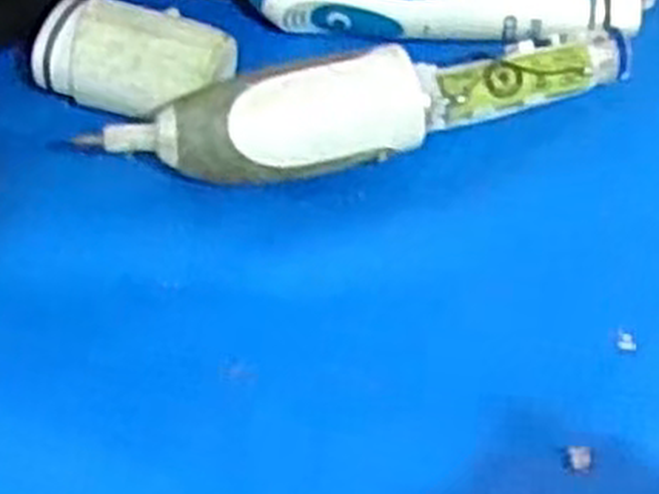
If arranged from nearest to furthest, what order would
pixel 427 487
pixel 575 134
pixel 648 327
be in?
pixel 427 487
pixel 648 327
pixel 575 134

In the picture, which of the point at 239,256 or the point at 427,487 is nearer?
the point at 427,487

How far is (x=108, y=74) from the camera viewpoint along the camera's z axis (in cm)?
32.8

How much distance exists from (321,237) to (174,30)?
0.079m

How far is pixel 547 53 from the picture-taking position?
34.0 centimetres

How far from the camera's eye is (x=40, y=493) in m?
0.268

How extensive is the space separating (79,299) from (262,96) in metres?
0.075

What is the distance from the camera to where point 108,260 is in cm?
31.1

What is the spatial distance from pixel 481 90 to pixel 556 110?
0.101 feet

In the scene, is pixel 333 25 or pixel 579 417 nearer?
pixel 579 417

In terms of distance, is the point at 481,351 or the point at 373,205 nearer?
the point at 481,351

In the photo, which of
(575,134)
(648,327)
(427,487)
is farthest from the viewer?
(575,134)

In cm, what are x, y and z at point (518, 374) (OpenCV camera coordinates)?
(5.0, 3.4, 29.0)

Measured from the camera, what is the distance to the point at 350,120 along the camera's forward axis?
31.3cm

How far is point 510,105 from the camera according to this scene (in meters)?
0.338

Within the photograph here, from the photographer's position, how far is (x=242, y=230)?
319mm

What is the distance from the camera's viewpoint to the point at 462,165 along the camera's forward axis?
0.335m

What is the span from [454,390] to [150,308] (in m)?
0.086

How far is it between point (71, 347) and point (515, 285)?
122 millimetres

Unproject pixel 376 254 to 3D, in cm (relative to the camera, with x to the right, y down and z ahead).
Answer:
(1.4, 0.2, 31.5)

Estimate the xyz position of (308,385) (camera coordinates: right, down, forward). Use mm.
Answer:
(-5, 37, 291)

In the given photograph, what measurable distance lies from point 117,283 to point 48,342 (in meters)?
0.025

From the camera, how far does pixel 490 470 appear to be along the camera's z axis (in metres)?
0.273
